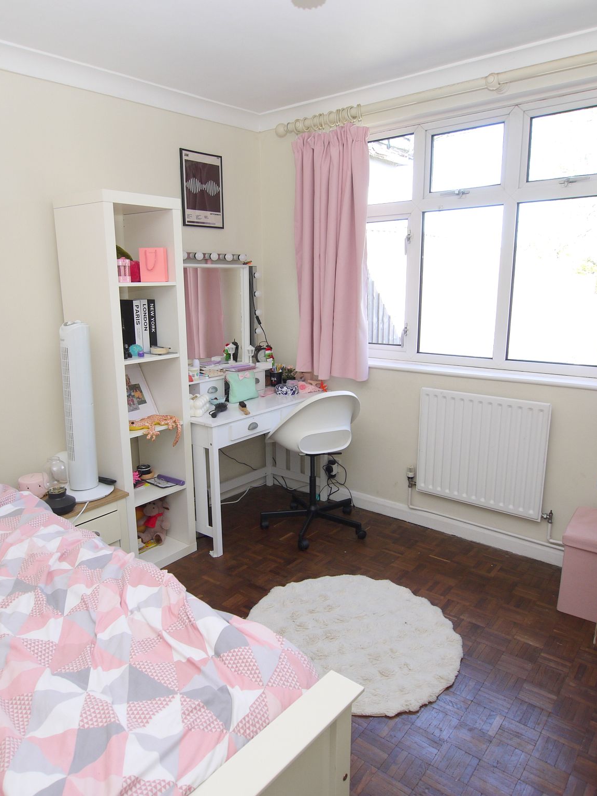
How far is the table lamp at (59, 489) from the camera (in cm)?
245.2
